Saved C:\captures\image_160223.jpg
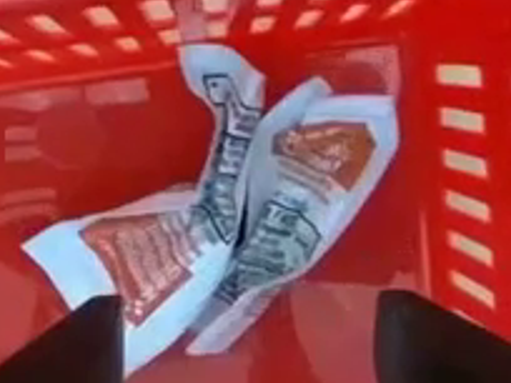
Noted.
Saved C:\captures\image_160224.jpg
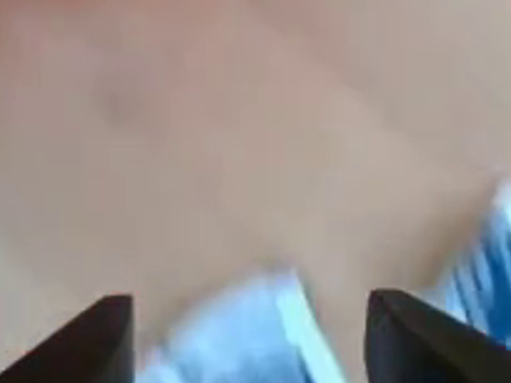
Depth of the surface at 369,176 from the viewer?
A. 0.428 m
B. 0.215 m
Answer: B.
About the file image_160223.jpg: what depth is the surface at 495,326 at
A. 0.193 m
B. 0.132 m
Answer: B.
